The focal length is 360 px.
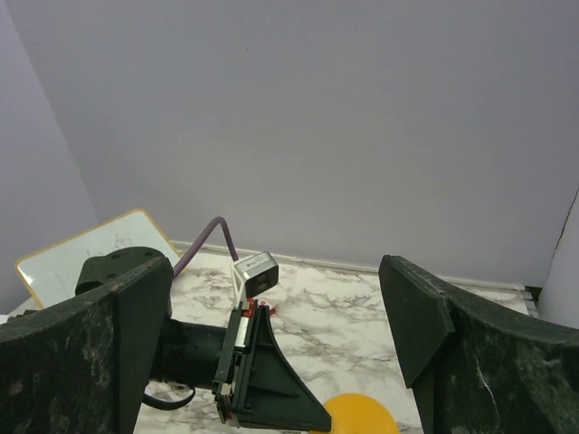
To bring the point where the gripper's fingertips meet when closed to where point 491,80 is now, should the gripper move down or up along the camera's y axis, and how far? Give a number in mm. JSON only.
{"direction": "up", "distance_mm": 256}

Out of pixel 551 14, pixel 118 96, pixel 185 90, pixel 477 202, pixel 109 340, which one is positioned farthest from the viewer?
pixel 118 96

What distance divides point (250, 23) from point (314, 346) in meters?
0.624

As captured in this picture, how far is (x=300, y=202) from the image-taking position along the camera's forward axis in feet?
2.772

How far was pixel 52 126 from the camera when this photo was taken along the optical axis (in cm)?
91.8

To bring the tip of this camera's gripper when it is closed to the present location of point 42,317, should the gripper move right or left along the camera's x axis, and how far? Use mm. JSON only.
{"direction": "left", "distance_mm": 53}

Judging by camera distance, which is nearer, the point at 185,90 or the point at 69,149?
the point at 185,90

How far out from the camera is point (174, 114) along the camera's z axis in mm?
821

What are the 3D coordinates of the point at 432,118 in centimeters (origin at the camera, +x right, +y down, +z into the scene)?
(26.5, -18.7, 66.3)

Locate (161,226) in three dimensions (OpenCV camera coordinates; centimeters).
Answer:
(-37.4, 2.2, 102.4)

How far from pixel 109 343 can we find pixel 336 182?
0.718 m

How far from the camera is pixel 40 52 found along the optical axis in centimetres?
84.0

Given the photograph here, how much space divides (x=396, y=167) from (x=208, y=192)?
0.464m

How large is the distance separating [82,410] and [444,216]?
771 millimetres

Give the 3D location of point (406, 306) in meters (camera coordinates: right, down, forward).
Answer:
(0.038, 0.029, 0.117)

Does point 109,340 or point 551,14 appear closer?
point 109,340

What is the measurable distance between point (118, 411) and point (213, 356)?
0.220 m

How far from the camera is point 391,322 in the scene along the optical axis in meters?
0.135

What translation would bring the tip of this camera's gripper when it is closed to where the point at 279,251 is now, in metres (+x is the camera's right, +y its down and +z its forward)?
(-0.025, 0.069, 0.793)

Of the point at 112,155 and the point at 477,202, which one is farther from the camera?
the point at 112,155

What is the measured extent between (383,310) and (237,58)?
1.950ft

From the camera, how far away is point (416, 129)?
0.683 m

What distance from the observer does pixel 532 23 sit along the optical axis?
1.800ft

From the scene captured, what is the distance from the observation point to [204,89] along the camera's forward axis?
76.8cm

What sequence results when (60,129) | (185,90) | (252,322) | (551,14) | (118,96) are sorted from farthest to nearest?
(60,129)
(118,96)
(185,90)
(551,14)
(252,322)

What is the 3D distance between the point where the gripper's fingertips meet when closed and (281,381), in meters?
0.206

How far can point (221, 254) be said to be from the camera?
0.956 m
